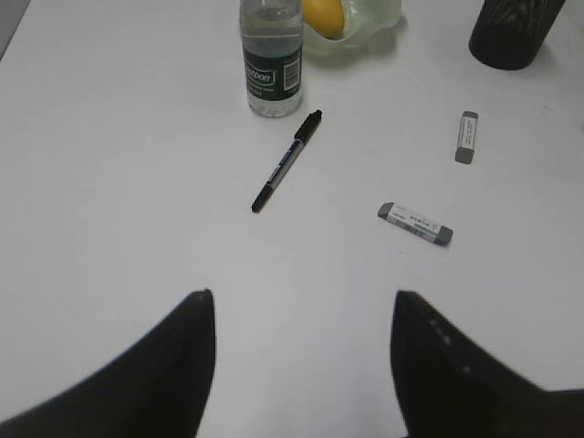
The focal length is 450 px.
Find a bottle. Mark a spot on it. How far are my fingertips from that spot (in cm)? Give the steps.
Where the fingertips would meet: at (302, 335), depth ≈ 12.0 cm
Bottle: at (271, 64), depth ≈ 41.9 cm
Forward = object depth − fingertip depth = 41.9 − 12.0 = 29.9 cm
Right of the fingertips ≈ -2.2 cm
Down from the fingertips ≈ -16.5 cm
Distance = √(forward² + right² + down²) = √(29.9² + (-2.2)² + (-16.5)²) = 34.2 cm
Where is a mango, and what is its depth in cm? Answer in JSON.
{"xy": [324, 16], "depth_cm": 51.5}
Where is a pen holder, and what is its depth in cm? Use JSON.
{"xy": [516, 31], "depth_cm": 48.8}
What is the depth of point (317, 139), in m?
0.462
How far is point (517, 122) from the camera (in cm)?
48.0
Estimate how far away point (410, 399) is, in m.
0.104
